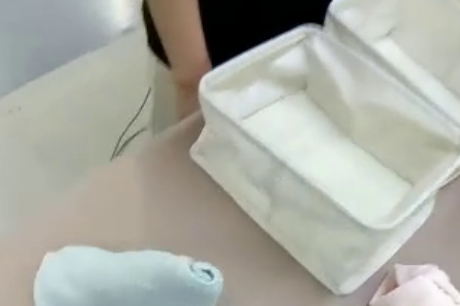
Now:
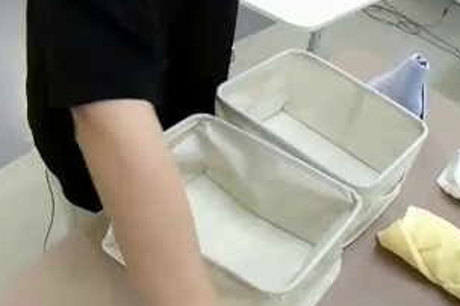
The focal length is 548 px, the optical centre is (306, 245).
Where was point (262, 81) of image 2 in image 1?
[376, 1]
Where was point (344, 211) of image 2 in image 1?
[449, 152]
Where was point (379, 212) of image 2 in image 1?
out of view
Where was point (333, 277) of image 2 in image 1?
[424, 219]
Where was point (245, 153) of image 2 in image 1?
[352, 75]
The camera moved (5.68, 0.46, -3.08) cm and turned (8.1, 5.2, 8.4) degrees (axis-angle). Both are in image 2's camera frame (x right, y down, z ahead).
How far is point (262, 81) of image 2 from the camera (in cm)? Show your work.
In image 1: (376, 1)
Lens distortion: too large to triangulate
Depth ~ 89.3 cm
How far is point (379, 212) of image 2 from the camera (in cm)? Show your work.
In image 1: out of view, so can't triangulate
Depth ~ 85.6 cm
